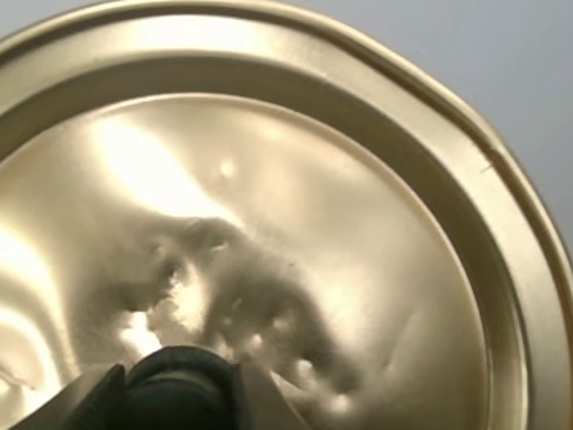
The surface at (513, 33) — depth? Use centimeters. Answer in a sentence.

The range from the camera to the surface at (513, 33) is 36.1 cm.

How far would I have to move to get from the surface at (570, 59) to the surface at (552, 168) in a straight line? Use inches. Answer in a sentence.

The actual distance between the surface at (570, 59) and the surface at (552, 168) is close to 2.6 in.

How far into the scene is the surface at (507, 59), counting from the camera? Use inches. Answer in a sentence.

The surface at (507, 59) has a depth from the camera of 14.4 in.

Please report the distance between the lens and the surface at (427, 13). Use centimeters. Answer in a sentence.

The z-distance from the camera to the surface at (427, 13) is 35.2 cm.

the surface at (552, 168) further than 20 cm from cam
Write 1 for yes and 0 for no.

1

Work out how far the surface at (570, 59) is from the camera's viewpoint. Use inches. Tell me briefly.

The depth of the surface at (570, 59) is 14.6 in.

